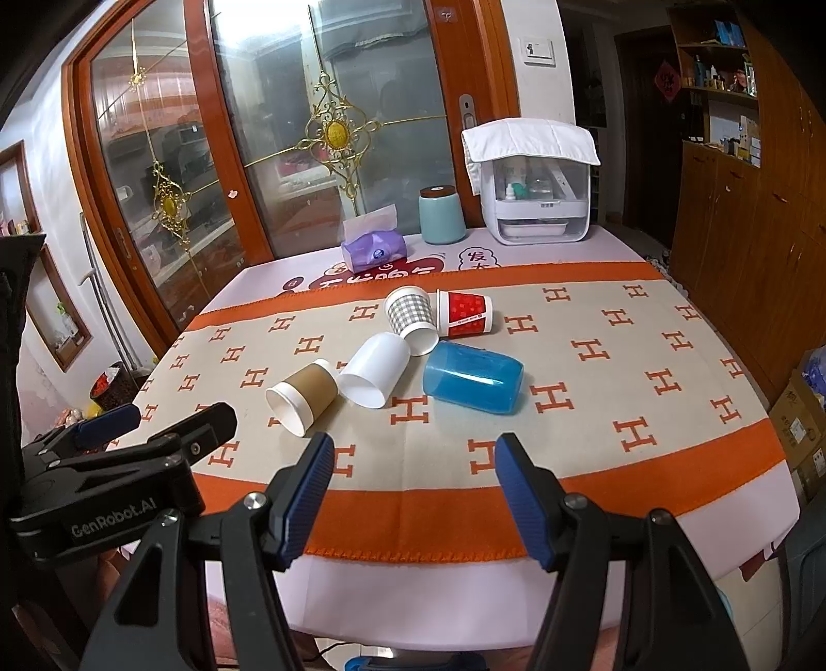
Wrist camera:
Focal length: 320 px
(1) Suppose the teal canister and the brown paper cup @ (299, 399) were shifted, keeping their distances from the camera, so it looked straight through both. Which would be at the back, the teal canister or the brown paper cup @ (299, 399)?
Solution: the teal canister
(2) If the camera focused exactly on the teal canister, would the white cup @ (368, 381) be blurred because it lies in front of the focus or behind the focus?
Solution: in front of the focus
(3) With zero at the image's left edge, would a horizontal ruler reading at the brown paper cup @ (299, 399) exceed one at the teal canister?
Solution: no
(4) If you cropped rows off the bottom of the photo one at a time, which of the purple tissue pack or the blue translucent cup @ (465, 376) would disappear first?
Solution: the blue translucent cup
(5) When rendering a z-buffer whose values increase with distance from the camera, which has the smaller value, the blue translucent cup @ (465, 376) or the purple tissue pack?
Solution: the blue translucent cup
(6) Does a band rising from the image's bottom edge touch the blue translucent cup @ (465, 376) before it touches the teal canister?
Solution: yes
